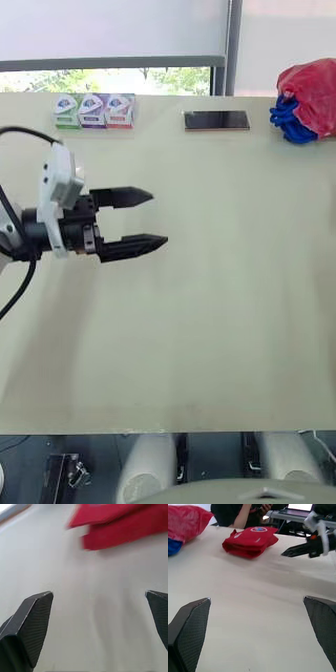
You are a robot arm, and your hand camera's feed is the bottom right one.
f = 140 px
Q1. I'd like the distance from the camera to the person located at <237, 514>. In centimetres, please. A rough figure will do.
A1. 89 cm

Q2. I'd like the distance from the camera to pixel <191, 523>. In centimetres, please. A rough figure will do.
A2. 51 cm

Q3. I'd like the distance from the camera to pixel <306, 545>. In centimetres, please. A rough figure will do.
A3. 39 cm

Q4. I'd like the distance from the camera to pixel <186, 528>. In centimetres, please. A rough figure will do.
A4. 49 cm

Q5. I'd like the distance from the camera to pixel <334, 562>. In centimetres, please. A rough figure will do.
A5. 49 cm

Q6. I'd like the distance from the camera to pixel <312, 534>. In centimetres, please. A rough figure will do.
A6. 39 cm

